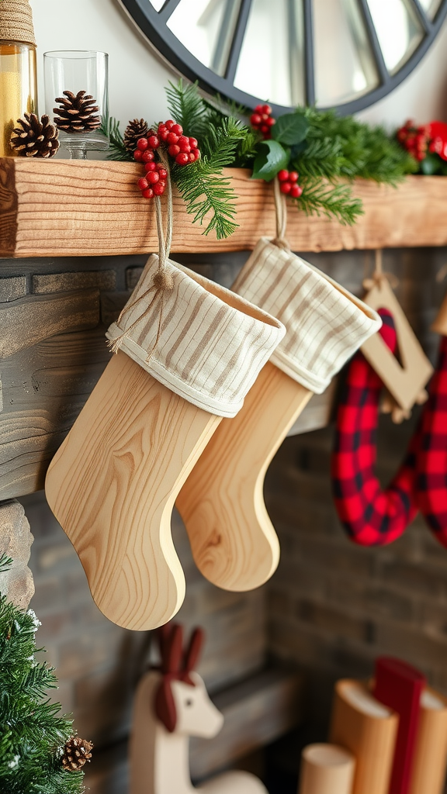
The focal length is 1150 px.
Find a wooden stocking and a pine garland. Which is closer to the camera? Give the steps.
Wooden stocking: at (154, 437), depth ≈ 124.6 cm
Pine garland: at (300, 153), depth ≈ 138.6 cm
Comparison: 124.6 < 138.6
Answer: wooden stocking
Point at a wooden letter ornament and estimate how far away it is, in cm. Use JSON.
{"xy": [407, 343], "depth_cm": 169.3}
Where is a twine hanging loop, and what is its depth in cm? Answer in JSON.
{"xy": [162, 273], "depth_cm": 123.0}
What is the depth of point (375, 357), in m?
1.622
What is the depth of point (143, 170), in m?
1.226
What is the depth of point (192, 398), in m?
1.221
